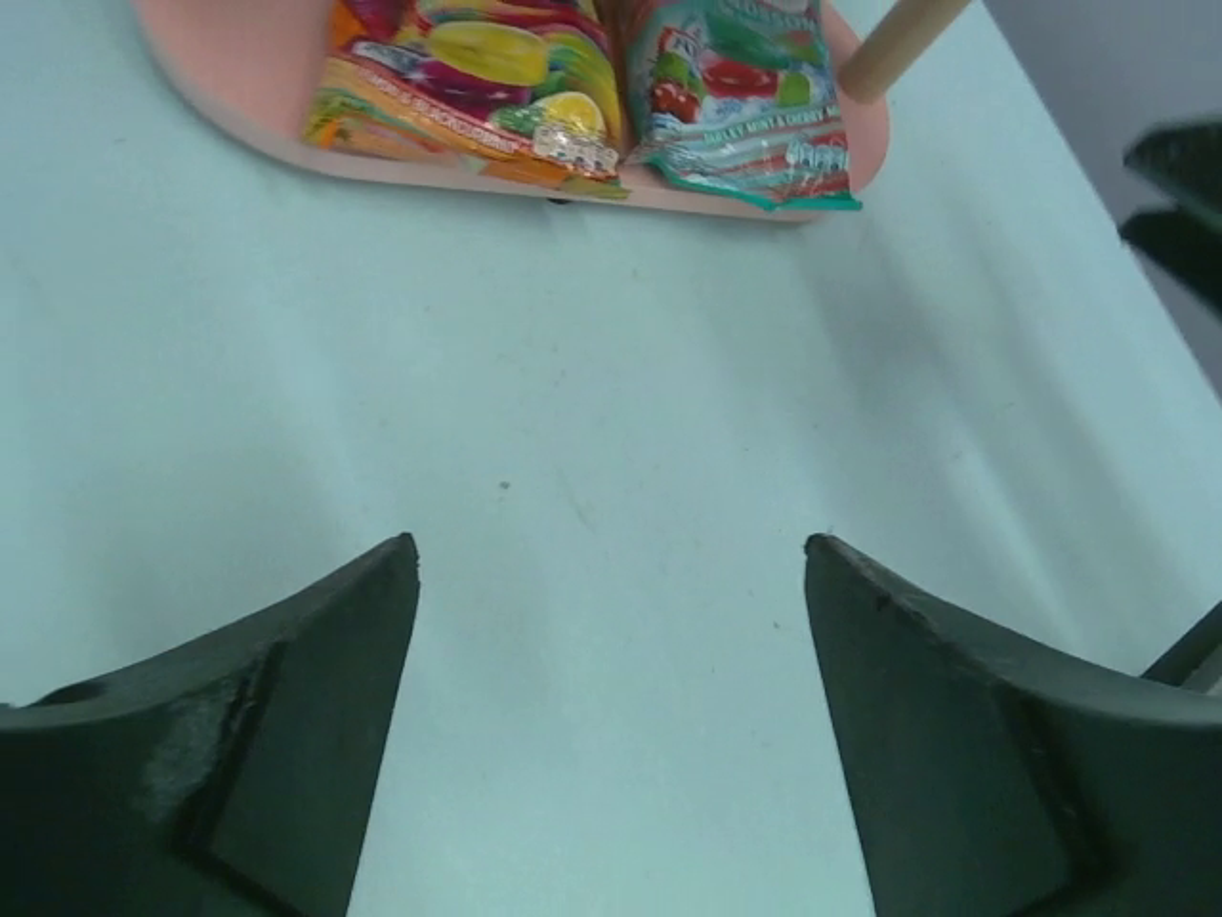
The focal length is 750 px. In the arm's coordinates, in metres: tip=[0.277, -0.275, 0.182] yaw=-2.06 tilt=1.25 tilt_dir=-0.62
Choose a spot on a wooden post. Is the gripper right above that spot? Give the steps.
Wooden post: pixel (863, 86)
Spot straight below the gripper: (450, 628)
Error right in the picture: about 0.212 m
Error up in the picture: about 0.311 m
Picture right, in the arm's axes = (cos(yaw), sin(yaw)) = (cos(-2.06), sin(-2.06)) = (-0.470, -0.883)
Picture up, in the arm's axes = (-sin(yaw), cos(yaw)) = (0.883, -0.470)
Move = error right * picture right + error up * picture up = 0.212 * (-0.470, -0.883) + 0.311 * (0.883, -0.470) = (0.175, -0.333) m
Target = tip + move = (0.277, -0.275) + (0.175, -0.333) = (0.452, -0.608) m
Length of the move = sqrt(0.175^2 + (-0.333)^2) = 0.376 m
Lined up (within 0.02 m)? 0.376 >= 0.02, so no
